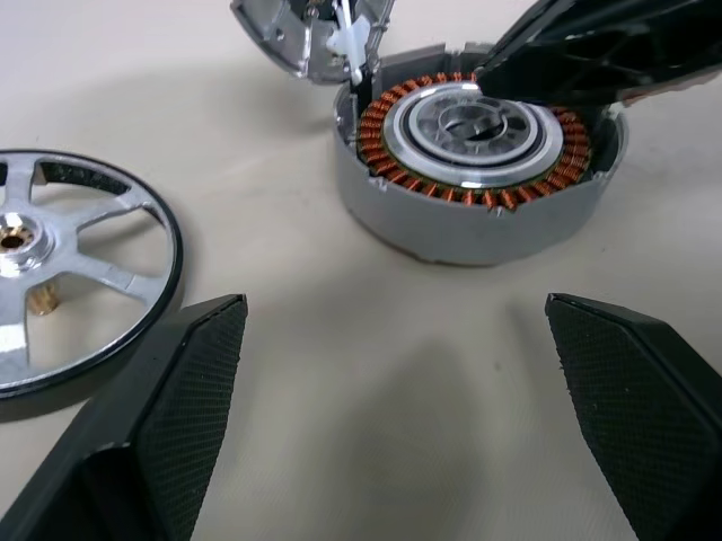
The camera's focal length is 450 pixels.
Query: How far off is the spot at <455, 408> from whoever took this picture?
Result: 0.109 m
Query: What's the distance from my viewpoint to the spot at <195, 210>?
Result: 0.155 m
Query: I want to know how far the spot at <472, 504> is from the camera.
Result: 0.096 m
Query: Determine the distance from the spot at <36, 444> to the spot at <472, 504>.
Result: 0.102 m
Query: The spot at <36, 444> is how far from the camera?
Result: 0.104 m
